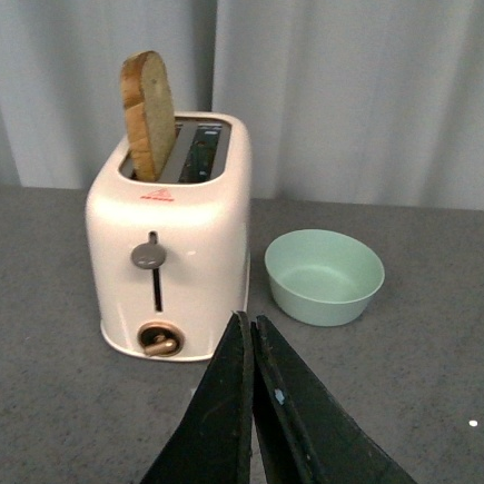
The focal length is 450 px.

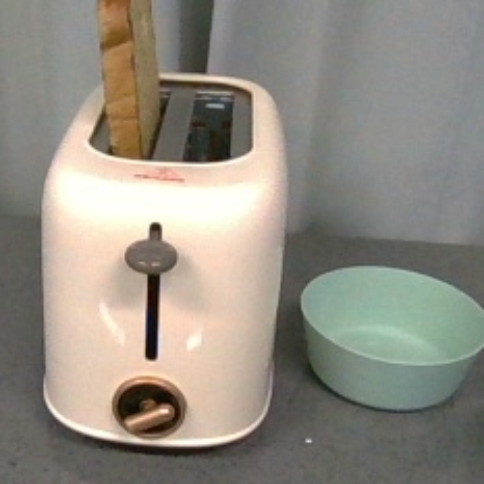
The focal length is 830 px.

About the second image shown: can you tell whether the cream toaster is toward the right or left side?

left

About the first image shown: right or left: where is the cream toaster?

left

